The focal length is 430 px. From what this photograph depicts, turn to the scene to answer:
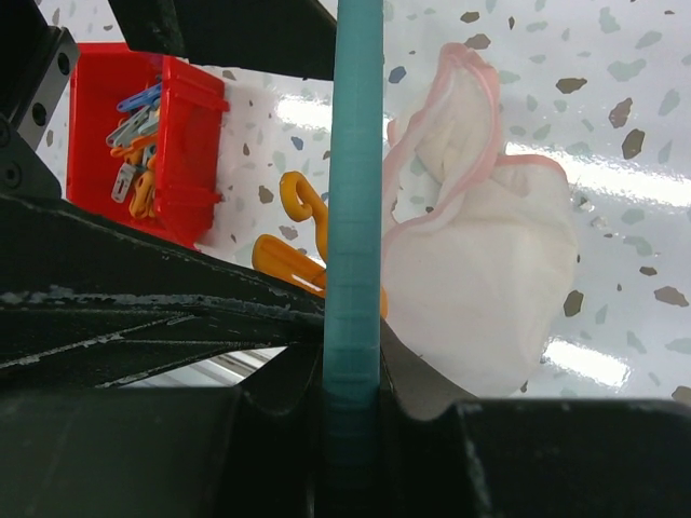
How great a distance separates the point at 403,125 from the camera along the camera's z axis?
1.156ft

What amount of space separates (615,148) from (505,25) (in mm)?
123

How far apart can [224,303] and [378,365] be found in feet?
0.11

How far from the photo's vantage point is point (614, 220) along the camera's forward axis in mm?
301

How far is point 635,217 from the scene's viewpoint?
0.30m

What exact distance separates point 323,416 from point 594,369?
301mm

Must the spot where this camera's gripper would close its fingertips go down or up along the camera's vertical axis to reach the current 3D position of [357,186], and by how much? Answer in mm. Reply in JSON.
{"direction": "up", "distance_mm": 34}

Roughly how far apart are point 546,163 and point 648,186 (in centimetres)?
6.8

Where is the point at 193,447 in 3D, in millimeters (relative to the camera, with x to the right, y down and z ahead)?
(-12, 14, 32)

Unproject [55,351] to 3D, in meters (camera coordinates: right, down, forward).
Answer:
(-0.063, 0.018, 0.089)

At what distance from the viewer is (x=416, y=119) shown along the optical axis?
1.114 ft

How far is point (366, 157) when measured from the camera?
0.279 feet

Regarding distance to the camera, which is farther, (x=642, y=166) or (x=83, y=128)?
(x=83, y=128)

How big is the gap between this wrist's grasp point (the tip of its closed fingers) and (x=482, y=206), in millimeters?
205

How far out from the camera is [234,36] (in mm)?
133

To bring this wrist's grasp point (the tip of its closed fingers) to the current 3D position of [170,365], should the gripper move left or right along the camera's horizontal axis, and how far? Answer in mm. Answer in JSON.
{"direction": "left", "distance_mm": 42}

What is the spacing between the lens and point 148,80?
41.4 cm

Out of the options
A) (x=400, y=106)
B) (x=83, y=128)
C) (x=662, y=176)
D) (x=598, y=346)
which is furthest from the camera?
(x=83, y=128)

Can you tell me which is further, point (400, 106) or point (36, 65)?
point (400, 106)

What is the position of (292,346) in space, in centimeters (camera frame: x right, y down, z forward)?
(-1.5, 2.0, 10.5)

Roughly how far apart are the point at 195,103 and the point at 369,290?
1.162ft

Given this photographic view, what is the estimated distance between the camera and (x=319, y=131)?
38.1 cm

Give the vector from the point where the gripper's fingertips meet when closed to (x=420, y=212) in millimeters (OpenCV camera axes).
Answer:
(56, -62, 203)

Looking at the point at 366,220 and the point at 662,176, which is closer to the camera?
the point at 366,220

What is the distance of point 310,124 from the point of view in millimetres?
383

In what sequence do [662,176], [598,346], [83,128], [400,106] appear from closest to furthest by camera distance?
[662,176]
[598,346]
[400,106]
[83,128]

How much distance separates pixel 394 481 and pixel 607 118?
0.32 meters
